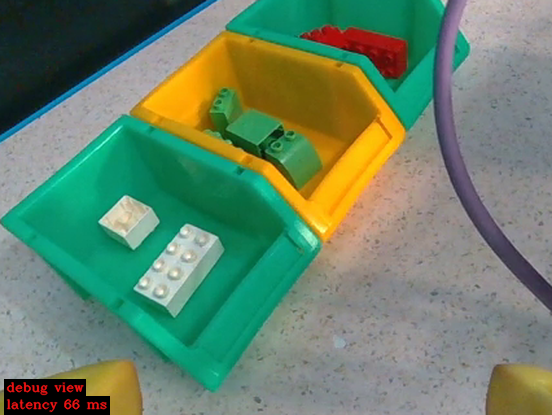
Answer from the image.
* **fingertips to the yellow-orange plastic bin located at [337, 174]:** 28.0cm
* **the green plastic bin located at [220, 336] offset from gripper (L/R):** left 5.5cm
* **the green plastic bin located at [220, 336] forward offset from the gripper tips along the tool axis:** 16.8cm
